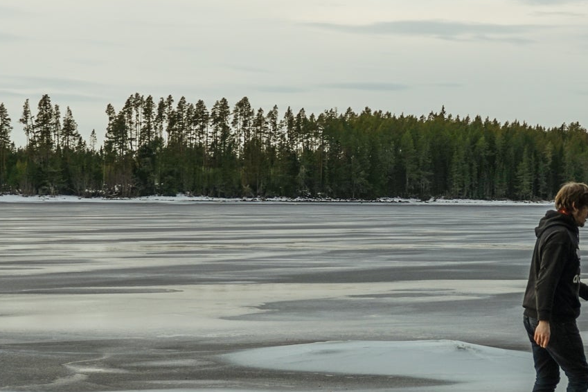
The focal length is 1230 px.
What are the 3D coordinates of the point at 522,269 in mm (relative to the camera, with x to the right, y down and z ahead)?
(5579, 1794, 29818)

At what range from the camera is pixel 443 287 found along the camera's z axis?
2379 cm

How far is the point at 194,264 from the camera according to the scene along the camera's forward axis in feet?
102

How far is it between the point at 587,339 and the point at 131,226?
5566 centimetres

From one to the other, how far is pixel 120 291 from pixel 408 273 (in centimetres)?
813

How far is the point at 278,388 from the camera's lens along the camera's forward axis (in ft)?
37.3

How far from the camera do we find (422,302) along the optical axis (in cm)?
2029

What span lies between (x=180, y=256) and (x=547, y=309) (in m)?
27.9

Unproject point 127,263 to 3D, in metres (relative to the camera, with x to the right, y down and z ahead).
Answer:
(-4.25, 1.74, 31.65)

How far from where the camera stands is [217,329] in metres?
16.2

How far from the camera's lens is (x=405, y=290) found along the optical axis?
896 inches

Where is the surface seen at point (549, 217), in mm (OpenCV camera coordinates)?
(1684, 138, 8067)

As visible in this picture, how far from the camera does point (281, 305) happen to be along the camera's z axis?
19662 mm

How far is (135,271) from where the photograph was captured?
28336 mm

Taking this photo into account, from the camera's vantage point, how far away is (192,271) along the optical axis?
28.1 metres

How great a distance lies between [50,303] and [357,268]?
11.1 meters

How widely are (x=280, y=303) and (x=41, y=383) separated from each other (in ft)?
28.4
